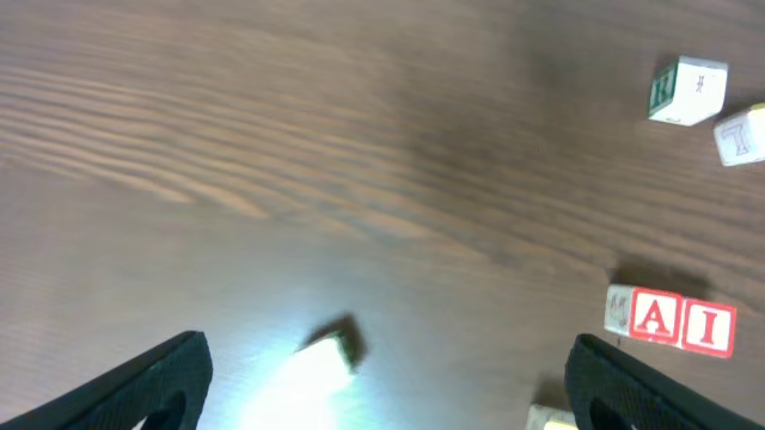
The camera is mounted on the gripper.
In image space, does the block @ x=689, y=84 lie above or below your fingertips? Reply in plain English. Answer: In the photo, the block @ x=689, y=84 is above the fingertips.
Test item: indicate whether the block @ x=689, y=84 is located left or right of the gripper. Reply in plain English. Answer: I'd say right.
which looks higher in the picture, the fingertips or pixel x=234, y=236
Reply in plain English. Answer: Pixel x=234, y=236 is higher in the picture.
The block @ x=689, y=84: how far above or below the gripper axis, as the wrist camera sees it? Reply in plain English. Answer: It's 3.9 centimeters up.
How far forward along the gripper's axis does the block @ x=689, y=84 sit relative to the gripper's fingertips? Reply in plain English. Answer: 19.2 centimeters along the approach axis.
